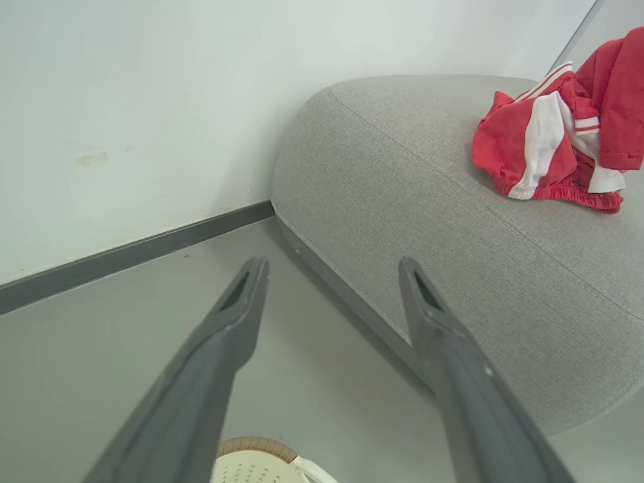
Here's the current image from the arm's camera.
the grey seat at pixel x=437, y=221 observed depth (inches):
14.9
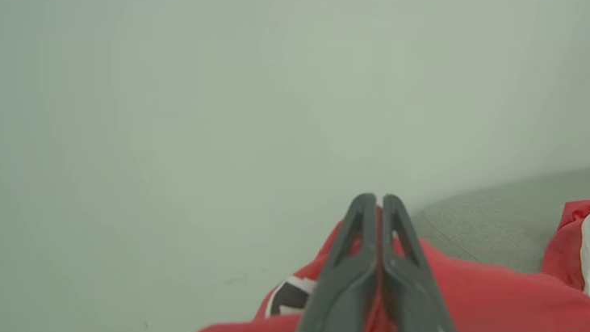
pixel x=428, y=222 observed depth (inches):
23.9
